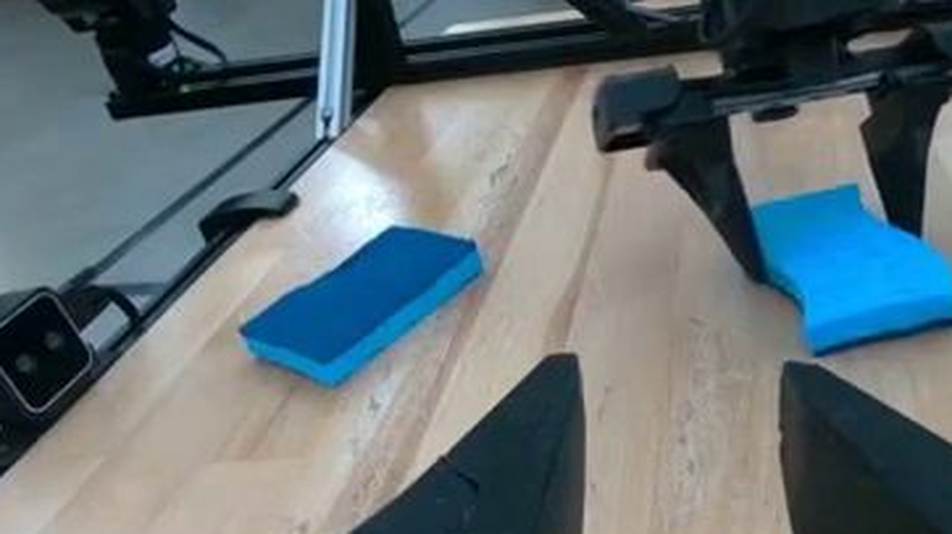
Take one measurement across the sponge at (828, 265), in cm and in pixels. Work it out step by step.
True size ≈ 7.0 cm
Edges: (765, 280), (929, 242)
Size in the image = √((929 − 765)² + (280 − 242)²) = 168 px
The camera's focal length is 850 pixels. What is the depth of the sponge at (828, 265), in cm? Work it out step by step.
Distance from the camera = focal length × true size ÷ size in the image = 850 × 7.0 ÷ 168 = 35.4 cm
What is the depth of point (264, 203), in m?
0.550
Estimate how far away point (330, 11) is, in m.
0.692
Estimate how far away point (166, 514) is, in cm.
32.1
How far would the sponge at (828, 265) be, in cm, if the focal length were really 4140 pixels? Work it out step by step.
Distance from the camera = focal length × true size ÷ size in the image = 4140 × 7.0 ÷ 168 = 172.5 cm
